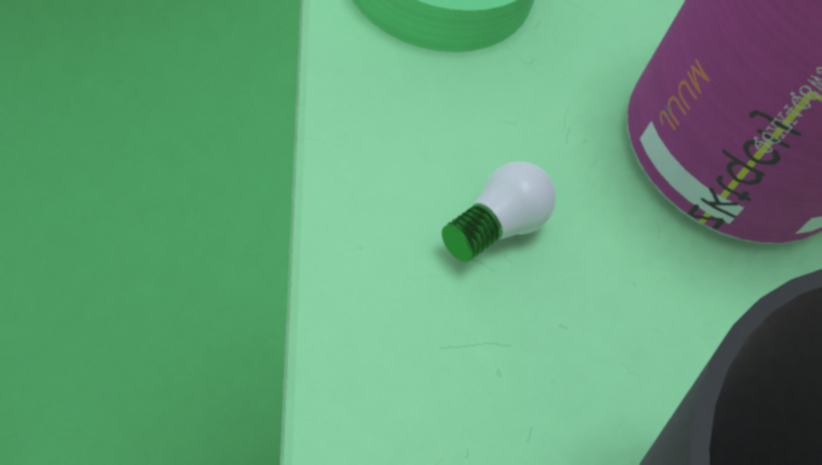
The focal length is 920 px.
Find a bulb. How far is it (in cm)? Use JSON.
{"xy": [502, 210], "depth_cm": 24.6}
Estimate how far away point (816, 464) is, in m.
0.21
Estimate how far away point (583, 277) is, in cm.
26.0
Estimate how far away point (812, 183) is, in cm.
24.3
